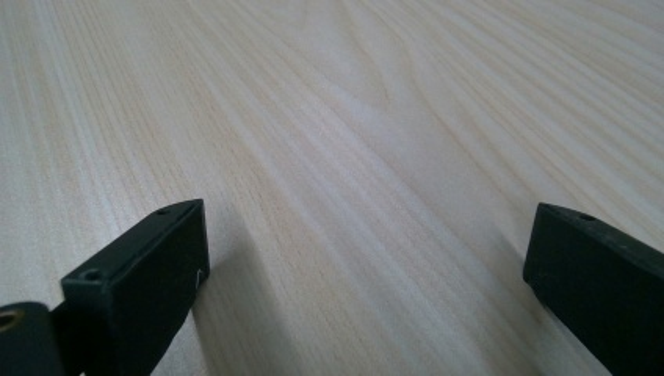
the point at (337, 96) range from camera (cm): 13
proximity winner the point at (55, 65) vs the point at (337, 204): point at (337, 204)
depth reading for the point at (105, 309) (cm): 5
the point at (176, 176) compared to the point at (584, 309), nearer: point at (584, 309)
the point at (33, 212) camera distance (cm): 11
